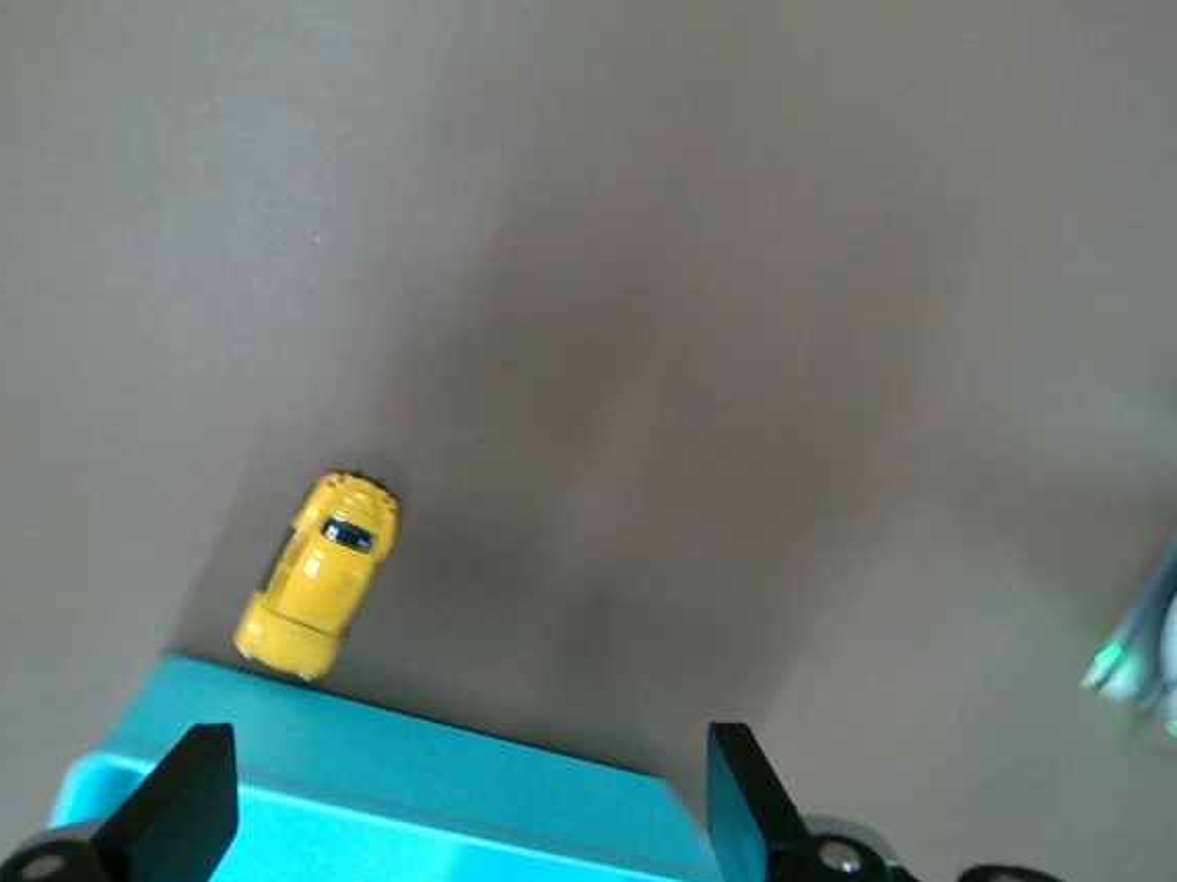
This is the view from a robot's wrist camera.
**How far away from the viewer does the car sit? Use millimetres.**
376 millimeters.

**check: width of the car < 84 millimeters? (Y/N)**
Y.

